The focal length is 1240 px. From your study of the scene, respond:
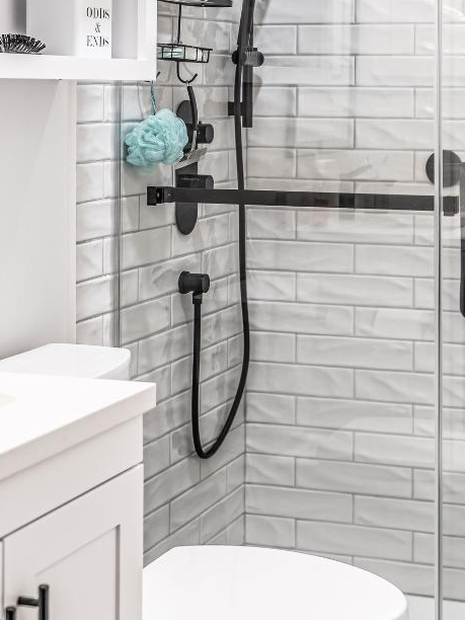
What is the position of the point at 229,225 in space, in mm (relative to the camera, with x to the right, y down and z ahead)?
(-6, -167, 2450)

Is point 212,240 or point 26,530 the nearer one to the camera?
point 26,530

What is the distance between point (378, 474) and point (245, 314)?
1.33ft

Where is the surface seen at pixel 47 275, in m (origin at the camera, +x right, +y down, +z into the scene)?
(-0.32, -0.06, 2.18)

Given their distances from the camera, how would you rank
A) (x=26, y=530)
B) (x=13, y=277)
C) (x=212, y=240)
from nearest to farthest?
1. (x=26, y=530)
2. (x=13, y=277)
3. (x=212, y=240)

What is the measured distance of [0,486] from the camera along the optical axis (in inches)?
51.4

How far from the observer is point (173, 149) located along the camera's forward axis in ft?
7.68

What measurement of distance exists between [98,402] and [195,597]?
562mm

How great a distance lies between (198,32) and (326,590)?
1065mm

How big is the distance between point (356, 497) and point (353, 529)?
0.06 meters

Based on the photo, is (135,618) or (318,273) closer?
(135,618)

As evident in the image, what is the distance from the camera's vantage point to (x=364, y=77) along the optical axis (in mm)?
2332

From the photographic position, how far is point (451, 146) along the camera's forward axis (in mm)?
2309

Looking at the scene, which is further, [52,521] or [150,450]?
[150,450]

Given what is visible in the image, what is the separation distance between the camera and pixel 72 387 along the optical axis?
156cm

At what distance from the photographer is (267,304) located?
247 centimetres

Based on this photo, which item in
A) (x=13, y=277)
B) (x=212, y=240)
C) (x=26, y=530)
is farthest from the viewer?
(x=212, y=240)

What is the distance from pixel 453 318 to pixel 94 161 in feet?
2.41

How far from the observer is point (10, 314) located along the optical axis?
208cm

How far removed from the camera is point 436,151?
7.60ft

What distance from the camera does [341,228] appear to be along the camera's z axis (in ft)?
7.86

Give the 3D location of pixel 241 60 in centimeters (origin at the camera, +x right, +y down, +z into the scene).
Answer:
(2, -48, 238)

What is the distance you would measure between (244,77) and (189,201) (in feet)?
0.87
